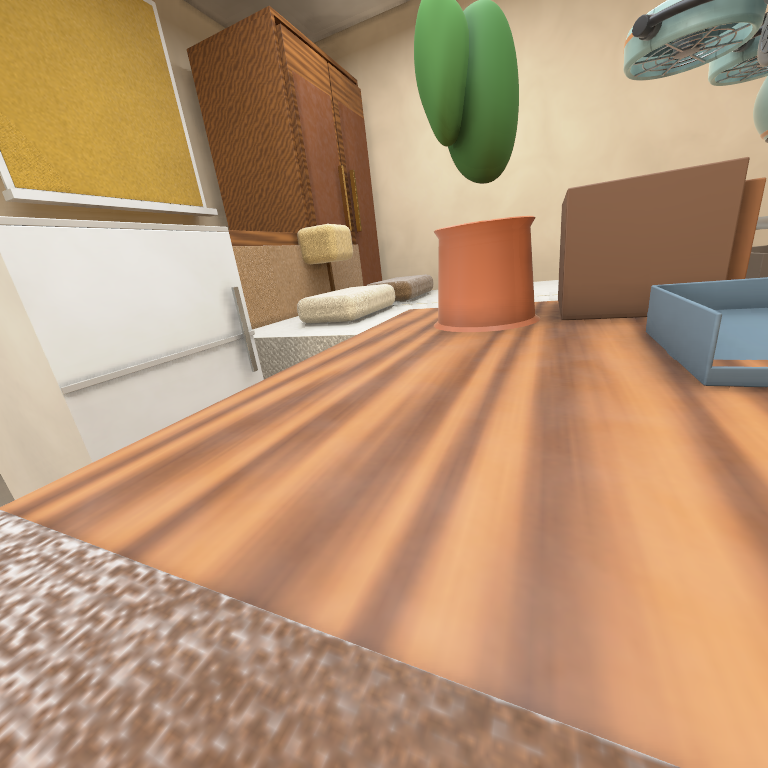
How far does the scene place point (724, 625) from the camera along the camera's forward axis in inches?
3.61

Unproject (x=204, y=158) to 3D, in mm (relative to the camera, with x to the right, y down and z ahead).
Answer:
(-1337, -1679, 2634)

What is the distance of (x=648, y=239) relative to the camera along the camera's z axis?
0.399 m

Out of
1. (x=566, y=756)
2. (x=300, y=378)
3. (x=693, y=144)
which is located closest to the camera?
(x=566, y=756)

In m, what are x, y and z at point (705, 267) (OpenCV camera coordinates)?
(0.353, -0.128, 0.388)

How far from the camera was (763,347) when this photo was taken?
0.270 m

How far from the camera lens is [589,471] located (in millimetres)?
158

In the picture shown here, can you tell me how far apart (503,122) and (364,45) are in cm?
358.2

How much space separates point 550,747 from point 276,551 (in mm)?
98

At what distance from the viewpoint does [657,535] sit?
121mm

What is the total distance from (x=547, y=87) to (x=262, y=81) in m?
1.995

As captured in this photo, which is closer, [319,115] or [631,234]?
[631,234]

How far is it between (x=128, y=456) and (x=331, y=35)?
13.452ft

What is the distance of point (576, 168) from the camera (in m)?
2.660

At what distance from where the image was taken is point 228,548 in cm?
13.9

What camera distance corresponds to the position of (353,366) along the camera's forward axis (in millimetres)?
369

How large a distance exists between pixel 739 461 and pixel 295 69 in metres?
2.943

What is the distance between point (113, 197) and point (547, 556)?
8.737 ft

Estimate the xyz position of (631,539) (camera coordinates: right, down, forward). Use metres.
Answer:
(0.084, 0.053, 0.121)

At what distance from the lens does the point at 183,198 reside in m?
2.350

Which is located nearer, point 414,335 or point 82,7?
point 414,335

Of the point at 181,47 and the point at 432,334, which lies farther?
the point at 181,47

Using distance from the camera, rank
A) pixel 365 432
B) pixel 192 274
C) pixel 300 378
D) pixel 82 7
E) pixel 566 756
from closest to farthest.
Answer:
pixel 566 756
pixel 365 432
pixel 300 378
pixel 192 274
pixel 82 7
